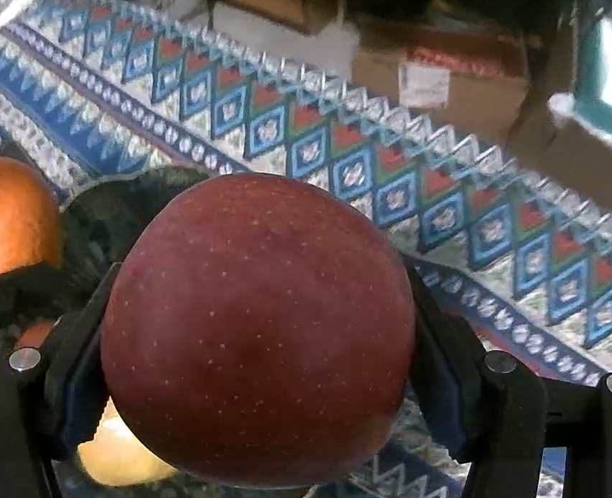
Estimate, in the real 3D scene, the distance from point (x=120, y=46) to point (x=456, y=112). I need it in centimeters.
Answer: About 47 centimeters
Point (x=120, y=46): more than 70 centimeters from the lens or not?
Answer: No
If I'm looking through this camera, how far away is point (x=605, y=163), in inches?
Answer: About 15 inches
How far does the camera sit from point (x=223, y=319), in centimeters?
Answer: About 7 centimeters
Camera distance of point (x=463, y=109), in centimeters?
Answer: About 60 centimeters
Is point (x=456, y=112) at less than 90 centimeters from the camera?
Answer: Yes
